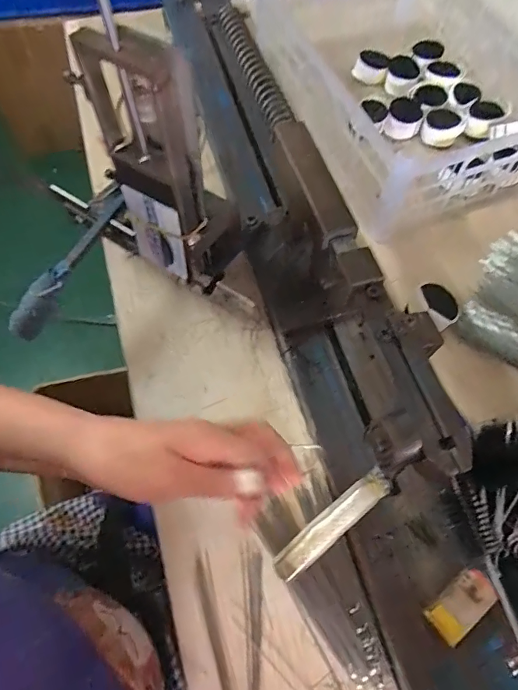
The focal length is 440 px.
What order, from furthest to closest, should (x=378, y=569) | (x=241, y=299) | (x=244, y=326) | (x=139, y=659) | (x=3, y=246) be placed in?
(x=3, y=246) > (x=244, y=326) > (x=241, y=299) > (x=378, y=569) > (x=139, y=659)

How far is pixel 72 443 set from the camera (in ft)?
0.870

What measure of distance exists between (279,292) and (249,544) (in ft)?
0.800

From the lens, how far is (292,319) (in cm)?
44.3

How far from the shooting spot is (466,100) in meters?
0.602

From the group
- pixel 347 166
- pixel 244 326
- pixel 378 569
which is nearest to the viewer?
pixel 378 569

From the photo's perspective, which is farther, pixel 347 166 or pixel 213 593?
pixel 347 166

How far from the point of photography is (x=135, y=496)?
0.271m

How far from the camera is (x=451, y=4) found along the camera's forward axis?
630 mm

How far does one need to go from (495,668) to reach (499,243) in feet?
1.271

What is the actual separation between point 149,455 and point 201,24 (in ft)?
2.434

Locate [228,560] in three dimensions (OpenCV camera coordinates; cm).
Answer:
(-2.5, 19.3, 39.0)

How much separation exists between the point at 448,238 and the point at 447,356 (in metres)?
0.201

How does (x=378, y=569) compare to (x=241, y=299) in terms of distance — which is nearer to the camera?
(x=378, y=569)

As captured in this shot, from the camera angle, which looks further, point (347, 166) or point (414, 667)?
point (347, 166)

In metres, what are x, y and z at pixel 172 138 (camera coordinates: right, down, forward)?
(-0.057, -0.139, 0.308)

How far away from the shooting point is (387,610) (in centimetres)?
33.5

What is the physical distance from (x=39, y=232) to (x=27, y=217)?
49 millimetres

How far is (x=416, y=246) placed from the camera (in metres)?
0.583

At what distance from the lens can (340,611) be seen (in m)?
0.366

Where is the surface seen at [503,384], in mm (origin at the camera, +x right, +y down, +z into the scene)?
(261, 43, 457)

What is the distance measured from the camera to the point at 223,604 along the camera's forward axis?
37.0 centimetres

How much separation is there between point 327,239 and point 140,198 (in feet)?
0.502
